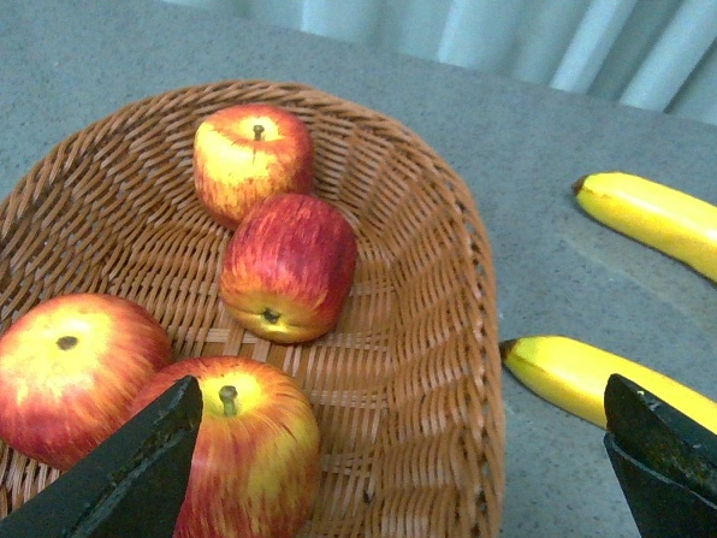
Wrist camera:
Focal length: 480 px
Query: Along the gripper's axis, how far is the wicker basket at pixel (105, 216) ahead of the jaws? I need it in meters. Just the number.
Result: 0.177
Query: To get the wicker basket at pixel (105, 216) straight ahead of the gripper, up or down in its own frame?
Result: down
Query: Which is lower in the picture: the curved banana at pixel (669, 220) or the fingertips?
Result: the fingertips
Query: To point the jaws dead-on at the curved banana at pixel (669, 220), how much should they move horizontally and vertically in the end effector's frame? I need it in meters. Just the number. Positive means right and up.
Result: 0.216, -0.061
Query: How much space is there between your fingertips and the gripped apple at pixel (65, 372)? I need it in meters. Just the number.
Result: 0.132
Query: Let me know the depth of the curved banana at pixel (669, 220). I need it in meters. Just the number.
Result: 0.337
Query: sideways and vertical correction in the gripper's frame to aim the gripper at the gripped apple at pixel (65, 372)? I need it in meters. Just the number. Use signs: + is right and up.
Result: -0.112, -0.044
